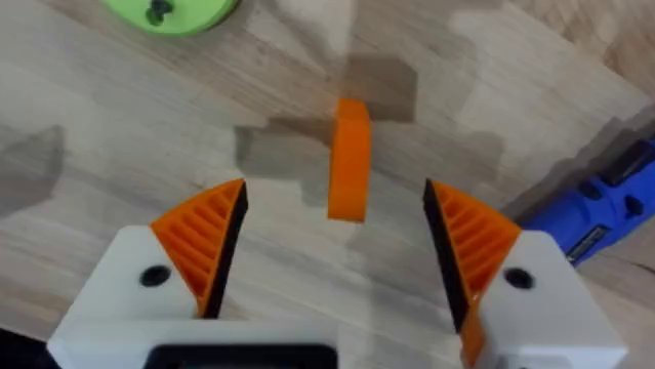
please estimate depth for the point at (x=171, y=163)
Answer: 27.8 centimeters.
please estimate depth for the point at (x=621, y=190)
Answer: 24.4 centimeters.
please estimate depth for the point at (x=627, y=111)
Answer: 25.6 centimeters.
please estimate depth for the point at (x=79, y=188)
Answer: 28.9 centimeters.
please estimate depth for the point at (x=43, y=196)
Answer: 29.3 centimeters.
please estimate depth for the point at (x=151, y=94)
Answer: 25.5 centimeters.
